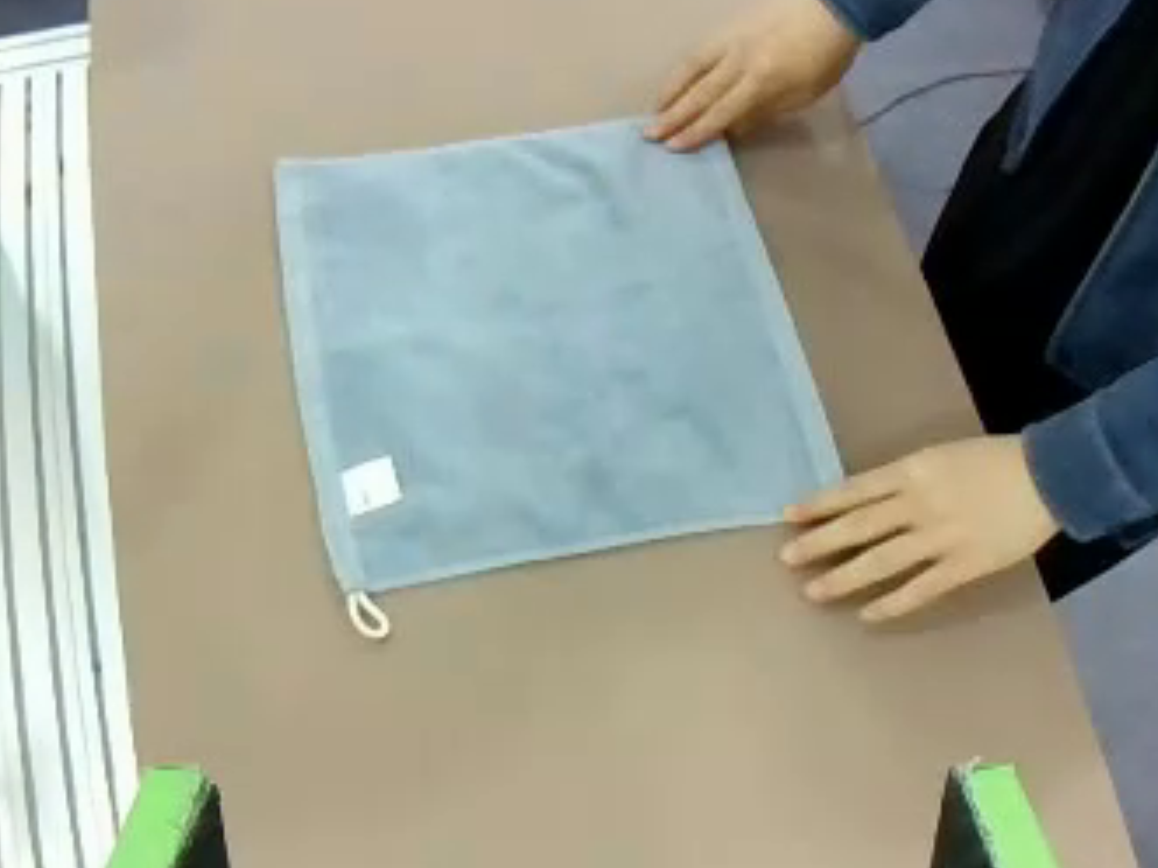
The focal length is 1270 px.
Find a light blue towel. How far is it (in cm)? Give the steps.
Position in the image: (544, 334)
Opposite edges: (302, 407), (773, 273)
Size in pixels = √((773 - 302)² + (407 - 273)²) = 490 px
Physical size ≈ 34.9 cm
Depth = focal length · physical size / size in pixels = 1270 · 34.9 / 490 = 90.5 cm
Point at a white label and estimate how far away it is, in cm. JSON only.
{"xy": [372, 484], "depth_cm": 80.3}
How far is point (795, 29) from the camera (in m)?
0.896
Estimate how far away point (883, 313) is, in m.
0.904
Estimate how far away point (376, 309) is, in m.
0.859
